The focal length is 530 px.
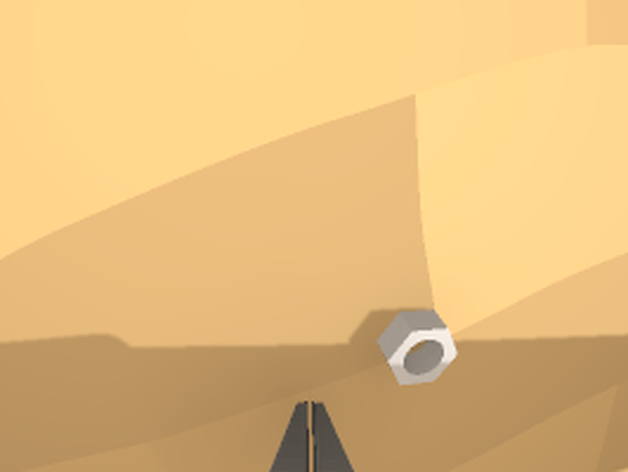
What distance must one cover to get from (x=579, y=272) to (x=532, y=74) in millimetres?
59

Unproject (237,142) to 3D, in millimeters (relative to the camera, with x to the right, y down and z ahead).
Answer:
(-14, -18, 98)

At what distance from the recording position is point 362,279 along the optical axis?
11.8cm

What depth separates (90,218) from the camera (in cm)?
9.7

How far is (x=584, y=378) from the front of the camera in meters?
0.155

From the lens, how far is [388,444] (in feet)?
0.475

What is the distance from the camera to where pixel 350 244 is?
11.3 centimetres

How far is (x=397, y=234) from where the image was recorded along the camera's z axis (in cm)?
11.5

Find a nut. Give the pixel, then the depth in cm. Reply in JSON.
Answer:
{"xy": [426, 355], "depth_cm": 12.8}

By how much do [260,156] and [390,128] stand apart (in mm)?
26

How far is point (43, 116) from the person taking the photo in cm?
8.7

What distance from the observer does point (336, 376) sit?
128mm

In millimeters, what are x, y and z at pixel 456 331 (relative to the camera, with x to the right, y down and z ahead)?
(37, 24, 131)
